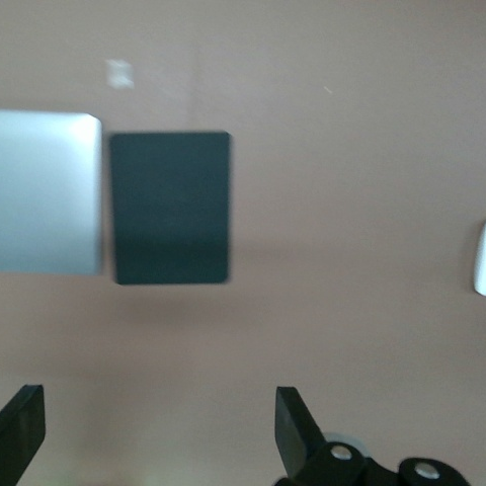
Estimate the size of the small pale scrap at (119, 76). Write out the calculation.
Actual size ≈ 3.4 cm
Opposite edges: (119, 60), (119, 88)
Size in the image = 88 − 60 = 28 px
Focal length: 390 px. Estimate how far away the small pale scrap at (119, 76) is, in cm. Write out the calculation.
Distance from the camera = focal length × actual size ÷ size in the image = 390 × 3.4 ÷ 28 = 47.4 cm
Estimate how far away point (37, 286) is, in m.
0.552
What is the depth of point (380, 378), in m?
0.595
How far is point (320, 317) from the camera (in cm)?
57.1
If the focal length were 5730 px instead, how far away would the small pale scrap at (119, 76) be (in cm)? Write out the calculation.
Distance from the camera = focal length × actual size ÷ size in the image = 5730 × 3.4 ÷ 28 = 695.8 cm
